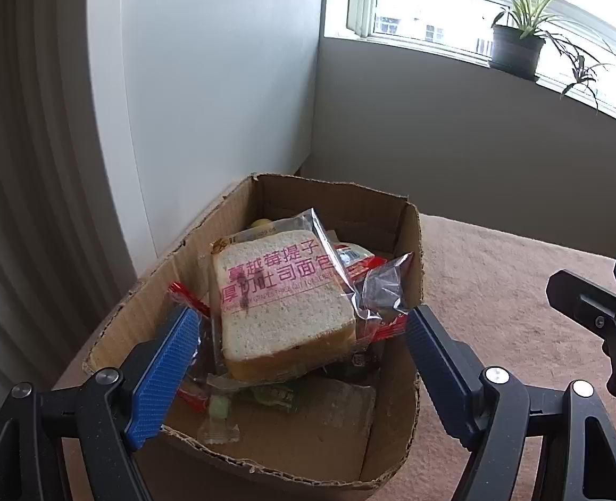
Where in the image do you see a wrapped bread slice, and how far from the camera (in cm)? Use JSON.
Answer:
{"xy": [282, 300], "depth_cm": 19.7}

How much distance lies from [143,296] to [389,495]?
0.195m

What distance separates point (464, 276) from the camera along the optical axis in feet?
1.021

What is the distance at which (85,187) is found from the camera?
224 mm

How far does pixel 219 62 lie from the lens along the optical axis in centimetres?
32.6

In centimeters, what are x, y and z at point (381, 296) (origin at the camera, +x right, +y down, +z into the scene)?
(4.8, 3.1, 21.2)

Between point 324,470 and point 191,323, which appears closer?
point 191,323

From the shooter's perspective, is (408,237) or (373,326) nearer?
(373,326)

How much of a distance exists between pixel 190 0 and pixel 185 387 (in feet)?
1.083

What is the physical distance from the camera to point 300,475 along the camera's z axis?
15.7 cm

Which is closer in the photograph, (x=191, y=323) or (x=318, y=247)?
(x=191, y=323)

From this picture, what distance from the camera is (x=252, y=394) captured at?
195mm

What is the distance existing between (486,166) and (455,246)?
52.5cm

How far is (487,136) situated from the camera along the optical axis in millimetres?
692

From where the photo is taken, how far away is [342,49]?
26.48 inches

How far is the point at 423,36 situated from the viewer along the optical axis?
1.191 m

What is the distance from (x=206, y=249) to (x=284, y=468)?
0.176m

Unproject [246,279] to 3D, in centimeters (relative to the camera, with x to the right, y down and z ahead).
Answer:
(-4.0, 1.9, 21.1)

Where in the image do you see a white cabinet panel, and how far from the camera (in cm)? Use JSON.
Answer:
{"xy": [213, 81], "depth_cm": 32.7}

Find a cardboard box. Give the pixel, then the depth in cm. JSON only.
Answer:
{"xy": [388, 443], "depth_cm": 14.6}
